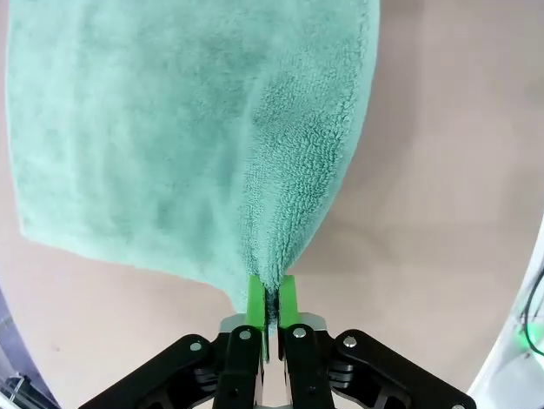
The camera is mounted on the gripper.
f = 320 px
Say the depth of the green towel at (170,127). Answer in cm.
Approximately 20 centimeters
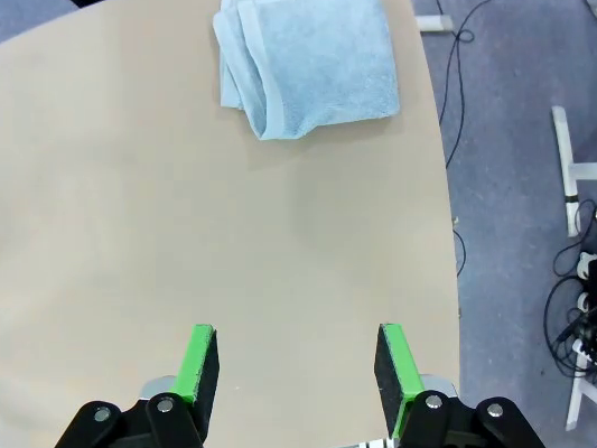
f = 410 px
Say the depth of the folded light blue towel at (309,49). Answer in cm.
Approximately 40 centimeters
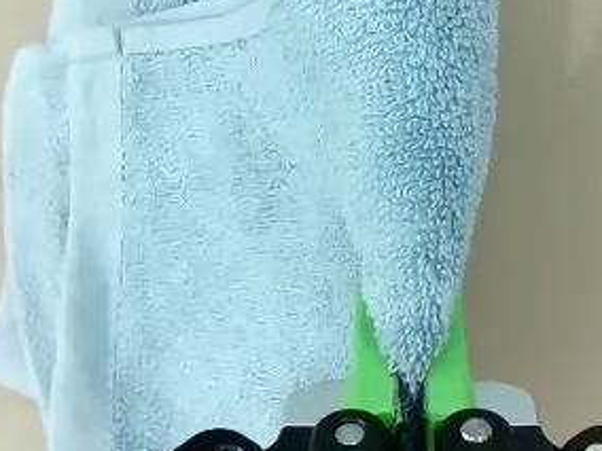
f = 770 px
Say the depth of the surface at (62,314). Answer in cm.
Approximately 20 centimeters
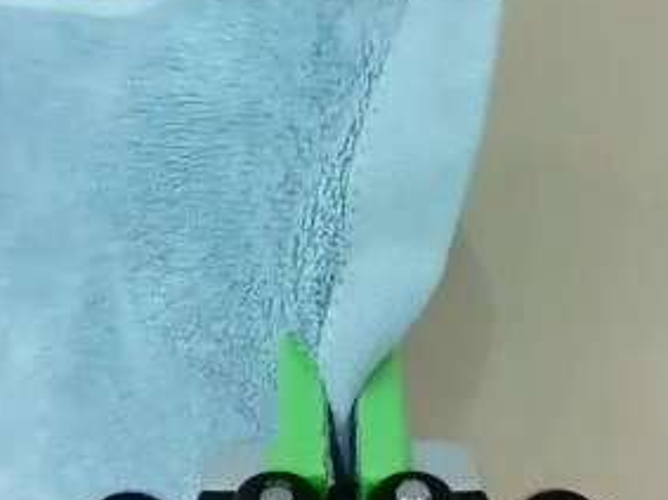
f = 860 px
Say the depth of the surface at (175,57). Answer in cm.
Approximately 23 centimeters
